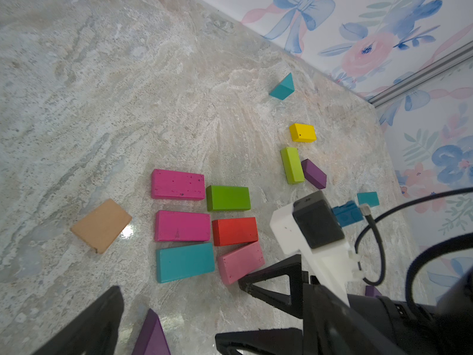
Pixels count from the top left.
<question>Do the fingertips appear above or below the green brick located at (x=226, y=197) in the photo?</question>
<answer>below</answer>
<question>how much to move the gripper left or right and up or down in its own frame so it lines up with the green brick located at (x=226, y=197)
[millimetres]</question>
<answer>9 mm right, 45 mm down</answer>
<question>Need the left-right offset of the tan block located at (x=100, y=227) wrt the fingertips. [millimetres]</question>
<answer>98 mm left</answer>
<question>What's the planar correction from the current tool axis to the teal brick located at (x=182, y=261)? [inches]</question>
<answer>1.5 in left, 3.0 in down</answer>
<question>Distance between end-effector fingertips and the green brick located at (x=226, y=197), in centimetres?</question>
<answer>about 16.1 cm</answer>
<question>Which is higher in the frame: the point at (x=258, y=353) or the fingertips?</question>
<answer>the fingertips</answer>
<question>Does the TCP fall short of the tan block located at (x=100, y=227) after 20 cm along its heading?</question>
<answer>no</answer>
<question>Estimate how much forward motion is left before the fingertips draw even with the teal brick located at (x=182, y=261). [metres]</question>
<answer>about 0.086 m</answer>
